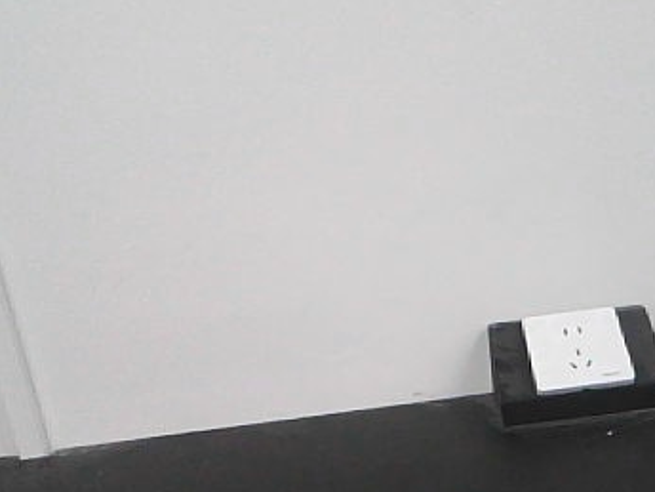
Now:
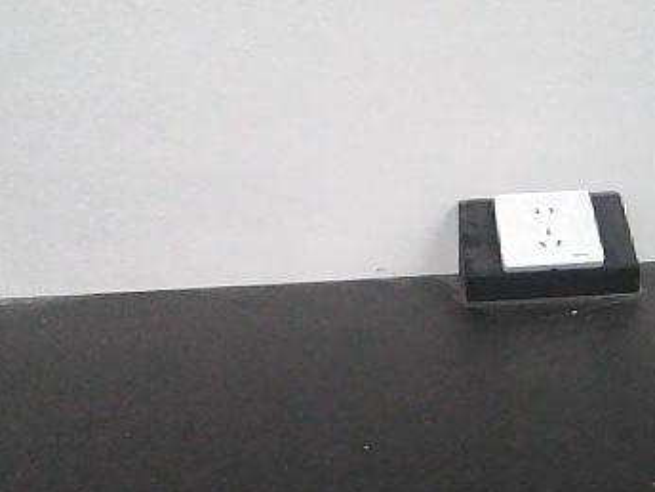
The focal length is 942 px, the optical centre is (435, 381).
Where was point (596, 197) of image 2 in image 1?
[622, 312]
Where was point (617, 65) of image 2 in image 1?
[632, 187]
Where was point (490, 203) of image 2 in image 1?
[518, 325]
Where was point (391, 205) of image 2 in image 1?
[423, 332]
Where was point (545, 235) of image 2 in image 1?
[575, 356]
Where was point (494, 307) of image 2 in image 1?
[530, 431]
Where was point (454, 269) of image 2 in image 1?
[489, 390]
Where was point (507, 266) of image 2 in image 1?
[540, 389]
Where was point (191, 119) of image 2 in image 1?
[229, 269]
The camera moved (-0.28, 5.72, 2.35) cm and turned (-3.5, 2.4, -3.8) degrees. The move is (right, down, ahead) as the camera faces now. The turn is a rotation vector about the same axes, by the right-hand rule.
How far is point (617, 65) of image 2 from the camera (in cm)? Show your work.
Same point in image 1: (632, 187)
Lens distortion: small
Corrected for the turn = (632, 187) rotated by (3.5, -2.4, 3.8) degrees = (608, 140)
Parallax in y = 140 - 65 = 75 px
Pixels from centre = 140 - 381 = -241 px
Depth = (focal length · move down - pixels from centre · move ahead) / parallax = (942 · 5.72 - (-241) · 2.35) / 75 = (5388.24 - (-566.35)) / 75 = 5954.59 / 75 = 79.4 cm
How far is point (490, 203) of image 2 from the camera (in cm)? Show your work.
Same point in image 1: (518, 325)
Lens distortion: small
Corrected for the turn = (518, 325) rotated by (3.5, -2.4, 3.8) degrees = (484, 272)
Parallax in y = 272 - 203 = 69 px
Pixels from centre = 272 - 381 = -109 px
Depth = (focal length · move down - pixels from centre · move ahead) / parallax = (942 · 5.72 - (-109) · 2.35) / 69 = (5388.24 - (-256.15)) / 69 = 5644.39 / 69 = 81.8 cm
